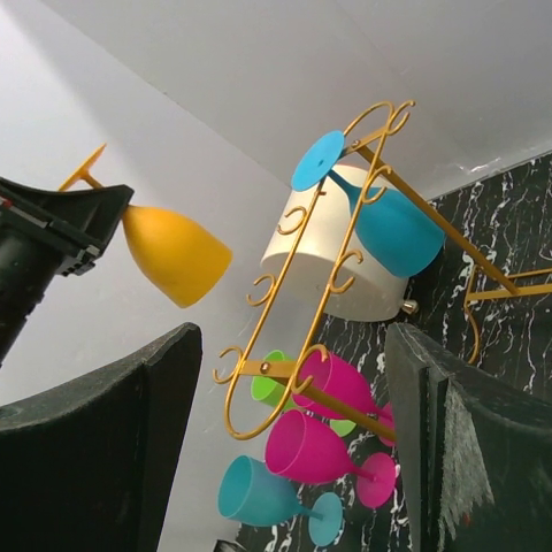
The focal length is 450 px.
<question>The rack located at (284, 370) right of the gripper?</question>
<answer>No</answer>
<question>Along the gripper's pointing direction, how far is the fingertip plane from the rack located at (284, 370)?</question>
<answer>0.069 meters</answer>
